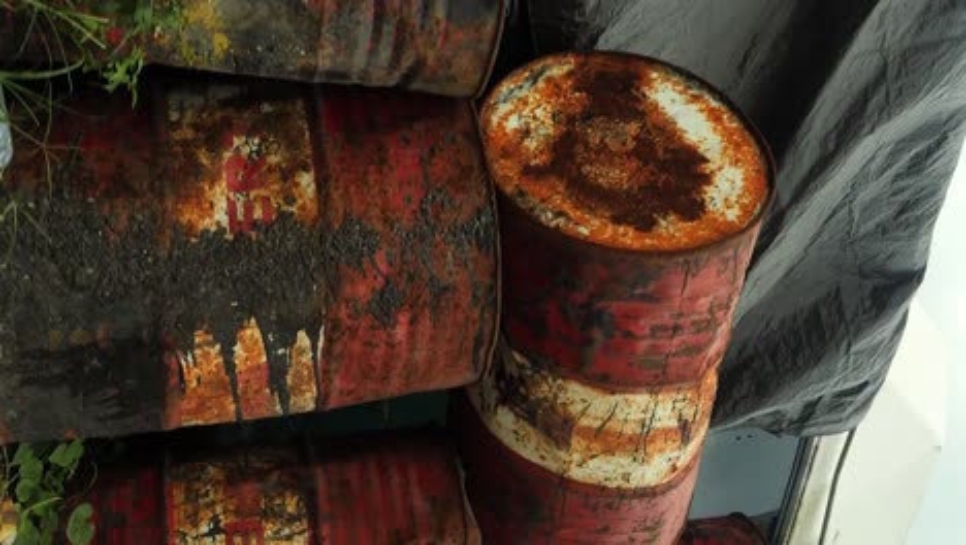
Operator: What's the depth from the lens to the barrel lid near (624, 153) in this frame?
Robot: Approximately 329 cm.
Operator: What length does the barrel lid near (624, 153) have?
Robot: Approximately 58 cm.
